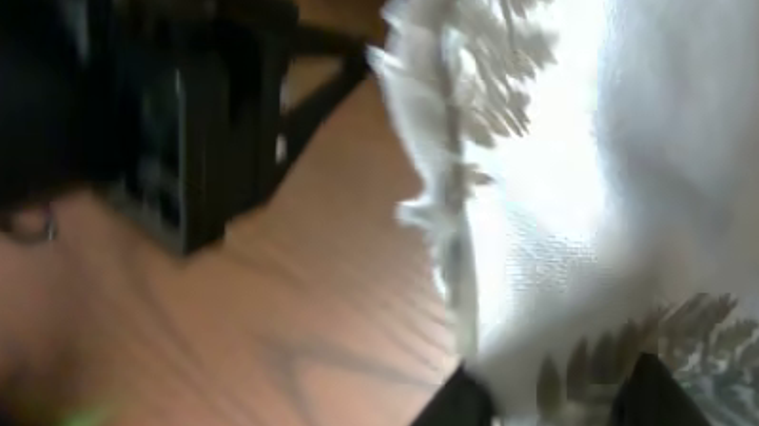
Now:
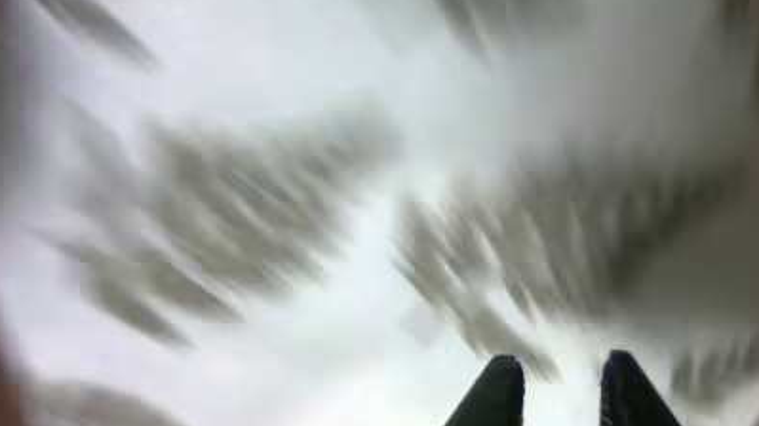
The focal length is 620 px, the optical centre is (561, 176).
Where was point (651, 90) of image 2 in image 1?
out of view
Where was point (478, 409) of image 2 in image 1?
on the gripper
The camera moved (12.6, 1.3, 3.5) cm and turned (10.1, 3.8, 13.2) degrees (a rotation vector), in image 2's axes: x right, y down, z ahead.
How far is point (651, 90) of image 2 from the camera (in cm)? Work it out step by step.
Match in image 1: out of view, so can't triangulate
Depth by eye ≈ 11.6 cm
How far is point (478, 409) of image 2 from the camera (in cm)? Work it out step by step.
Match in image 1: it moves with the camera, so can't triangulate
Depth by eye ≈ 7.5 cm
